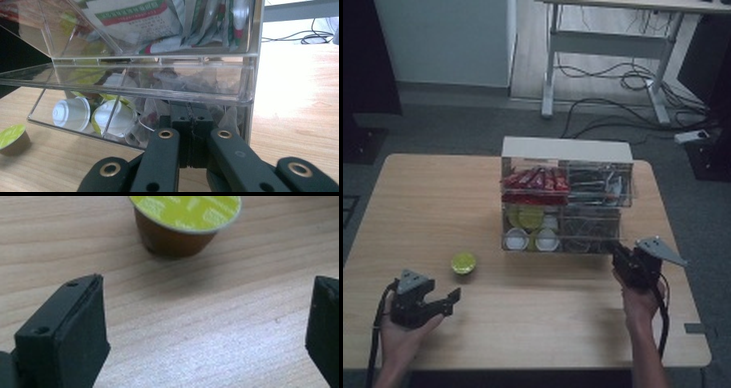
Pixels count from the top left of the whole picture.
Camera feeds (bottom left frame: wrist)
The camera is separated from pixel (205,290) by 16.7 centimetres.
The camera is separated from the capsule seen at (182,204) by 14.5 centimetres.
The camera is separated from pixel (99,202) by 18.9 centimetres.
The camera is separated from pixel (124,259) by 16.9 centimetres.
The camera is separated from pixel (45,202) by 18.1 centimetres.
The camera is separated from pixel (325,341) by 9.5 centimetres.
